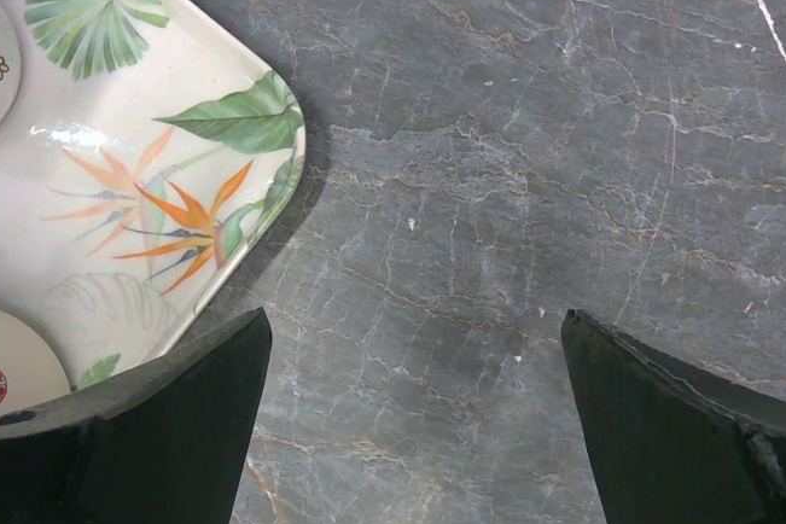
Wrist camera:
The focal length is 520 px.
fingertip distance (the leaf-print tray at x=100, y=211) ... 18.7 cm
